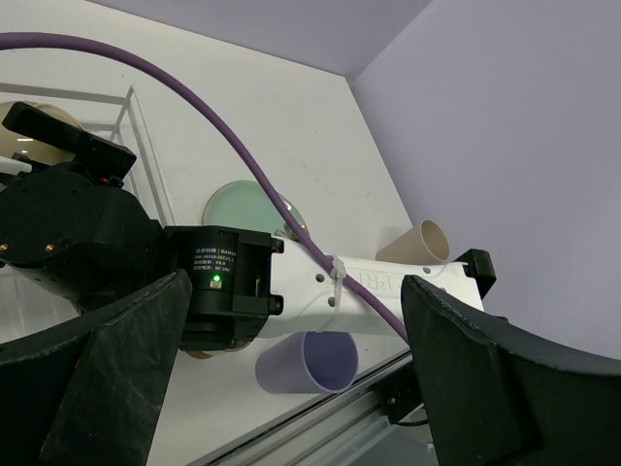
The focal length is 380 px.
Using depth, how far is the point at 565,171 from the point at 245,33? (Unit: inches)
My estimate is 27.6 in.
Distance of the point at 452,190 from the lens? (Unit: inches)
35.6 in from the camera.
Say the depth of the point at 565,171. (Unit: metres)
Around 0.737 m.
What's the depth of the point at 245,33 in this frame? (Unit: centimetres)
Looks like 78.6 cm.
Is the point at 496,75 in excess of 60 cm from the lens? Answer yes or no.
yes
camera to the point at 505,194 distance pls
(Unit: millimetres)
Estimated at 820 mm.
